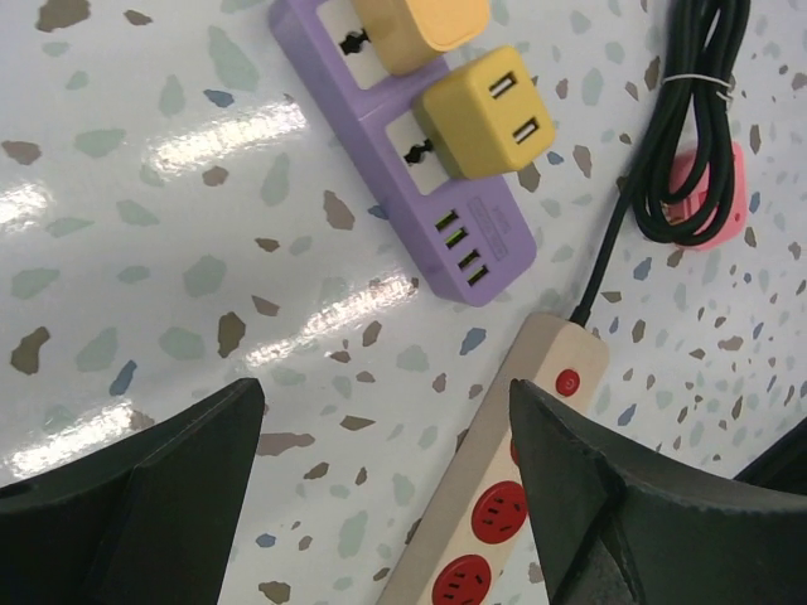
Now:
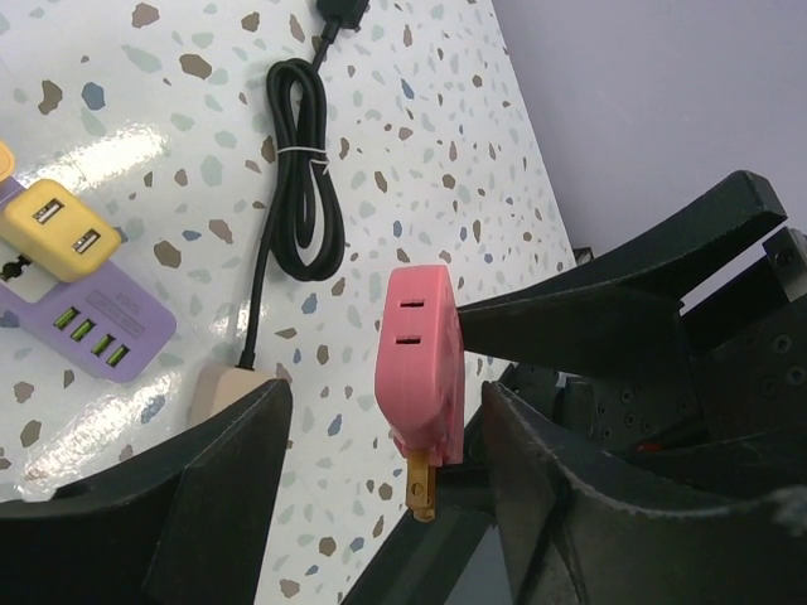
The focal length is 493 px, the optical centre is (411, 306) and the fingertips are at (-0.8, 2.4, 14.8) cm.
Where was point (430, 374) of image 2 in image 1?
out of view
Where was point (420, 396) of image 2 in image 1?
out of view
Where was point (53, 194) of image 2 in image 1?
[512, 66]
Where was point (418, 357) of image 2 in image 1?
out of view
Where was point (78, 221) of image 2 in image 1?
[526, 103]
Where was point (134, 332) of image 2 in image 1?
[498, 252]
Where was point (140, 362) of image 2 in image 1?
[495, 287]
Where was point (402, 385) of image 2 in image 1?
out of view
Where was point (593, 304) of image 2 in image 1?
out of view
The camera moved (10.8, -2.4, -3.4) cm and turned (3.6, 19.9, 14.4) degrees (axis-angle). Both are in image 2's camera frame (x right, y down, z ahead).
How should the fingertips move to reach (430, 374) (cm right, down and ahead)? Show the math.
In image 1: out of view, so can't triangulate
Depth ≈ 13.1 cm
Right of the camera = (x - centre x) * depth / focal length = (430 - 411) * 13.1 / 493 = 0.5 cm
Down from the camera = (y - centre y) * depth / focal length = (374 - 306) * 13.1 / 493 = 1.8 cm
From the fingertips = (right, down, depth) - fingertips = (0.5, 1.8, 13.1) - (-0.8, 2.4, 14.8) = (1.3, -0.6, -1.7) cm
Between the fingers? maybe
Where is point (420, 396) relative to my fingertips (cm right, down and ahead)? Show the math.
In image 1: out of view, so can't triangulate
Depth ≈ 13.1 cm
Right of the camera = (x - centre x) * depth / focal length = (420 - 411) * 13.1 / 493 = 0.2 cm
Down from the camera = (y - centre y) * depth / focal length = (396 - 306) * 13.1 / 493 = 2.4 cm
From the fingertips = (right, down, depth) - fingertips = (0.2, 2.4, 13.1) - (-0.8, 2.4, 14.8) = (1.0, 0.0, -1.7) cm
Between the fingers? maybe
